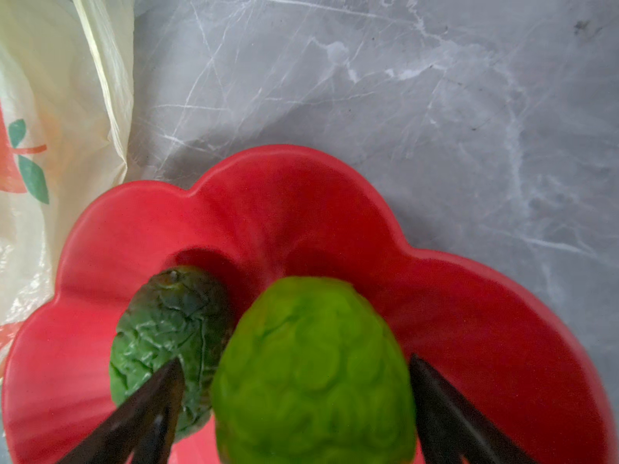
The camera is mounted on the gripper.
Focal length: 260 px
What lateral offset do the fingertips have to make up to be aligned with the bag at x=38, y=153?
Options: left by 11 centimetres | right by 11 centimetres
Answer: left by 11 centimetres
how far away is the bumpy green fruit at x=313, y=397 from the camera in this shot
Options: 4 centimetres | 7 centimetres
Answer: 7 centimetres
How far forward is the bag, measured from the fingertips along where the gripper points?
Options: 11 centimetres | 20 centimetres | 6 centimetres | 3 centimetres
Answer: 6 centimetres
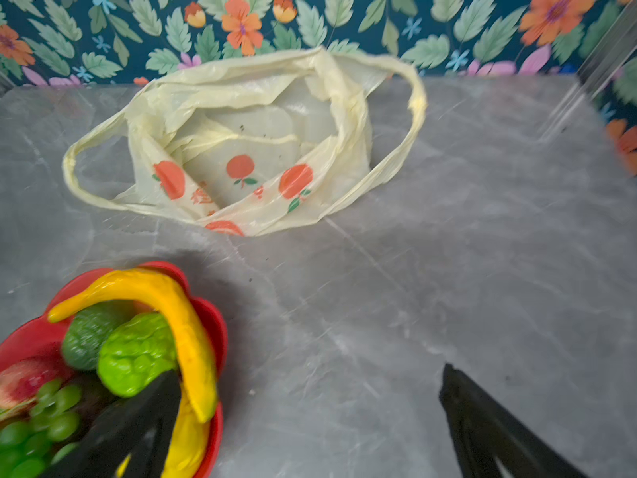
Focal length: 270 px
What lateral offset do the fingertips have to make up to be aligned with the bag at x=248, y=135?
Options: right by 9 centimetres | left by 9 centimetres
Answer: left by 9 centimetres
how far away is the red plate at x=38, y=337 from the camera in this shot
Options: 45 centimetres | 71 centimetres | 29 centimetres
Answer: 29 centimetres
How far forward is the bag, measured from the fingertips along where the gripper points?
Options: 59 centimetres | 40 centimetres
Answer: 40 centimetres
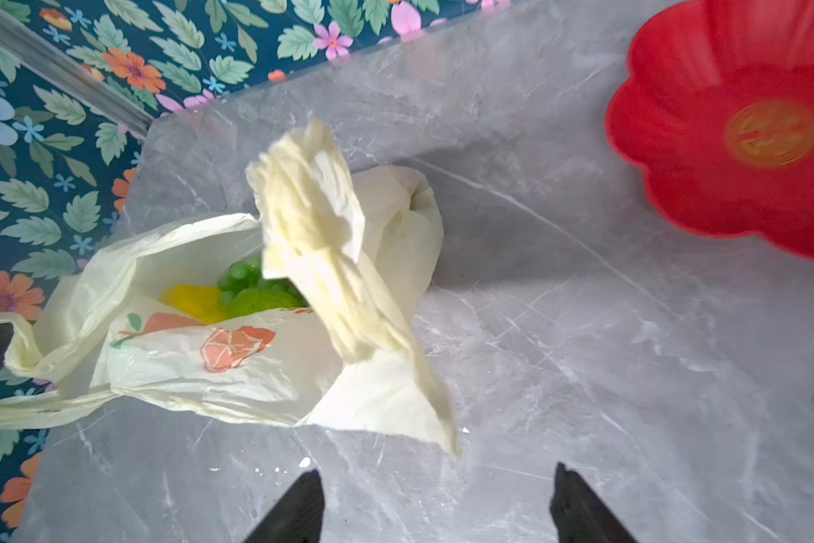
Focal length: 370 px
What lateral offset do the fingertips have to make up to be aligned with the bag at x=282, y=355?
Options: left by 9 centimetres | right by 9 centimetres
Answer: left by 9 centimetres
how far away is the red flower-shaped plastic plate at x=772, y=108 from the camera in this shot
Options: 64 centimetres | 31 centimetres | 15 centimetres
Answer: 31 centimetres
How far forward is the bag, measured from the fingertips along where the gripper points?
Options: 13 centimetres | 8 centimetres | 5 centimetres
Answer: 13 centimetres
